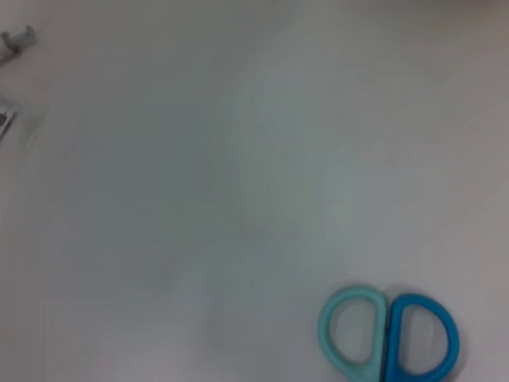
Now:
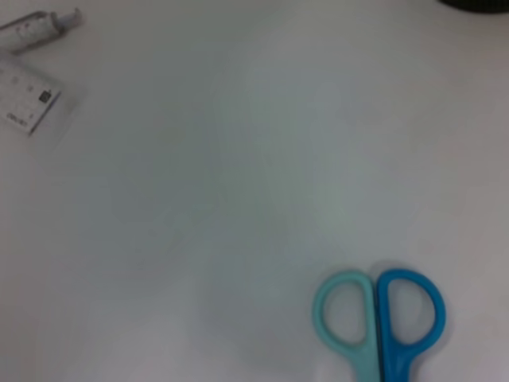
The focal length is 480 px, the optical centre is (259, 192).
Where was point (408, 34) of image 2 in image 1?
[372, 24]
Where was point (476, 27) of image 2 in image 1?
[442, 11]
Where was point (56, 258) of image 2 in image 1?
[28, 286]
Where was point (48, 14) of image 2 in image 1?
[0, 35]
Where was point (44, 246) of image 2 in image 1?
[15, 274]
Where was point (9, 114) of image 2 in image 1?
out of view
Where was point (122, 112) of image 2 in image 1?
[85, 129]
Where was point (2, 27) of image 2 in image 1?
out of view
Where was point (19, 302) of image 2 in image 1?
out of view
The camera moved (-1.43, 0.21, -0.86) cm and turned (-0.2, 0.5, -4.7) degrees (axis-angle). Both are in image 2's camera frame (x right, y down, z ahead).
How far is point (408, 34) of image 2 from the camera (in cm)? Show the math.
Same point in image 1: (372, 24)
Lens distortion: small
With the camera's turn undone = (372, 24) rotated by (0.2, -0.5, 4.7) degrees = (381, 32)
Shift in x = 381 - 408 = -27 px
Pixels from centre = 381 - 259 = 122 px
Depth = (focal length * move right - pixels from centre * move ahead) / shift = (480 * (-1.43) - 122 * (-0.86)) / (-27) = (-686.4 - (-104.92)) / (-27) = -581.48 / (-27) = 21.5 cm
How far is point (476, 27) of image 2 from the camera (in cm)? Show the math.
Same point in image 1: (442, 11)
Lens distortion: small
With the camera's turn undone = (442, 11) rotated by (0.2, -0.5, 4.7) degrees = (452, 25)
Shift in x = 452 - 476 = -24 px
Pixels from centre = 452 - 259 = 193 px
Depth = (focal length * move right - pixels from centre * move ahead) / shift = (480 * (-1.43) - 193 * (-0.86)) / (-24) = (-686.4 - (-165.98)) / (-24) = -520.42 / (-24) = 21.7 cm
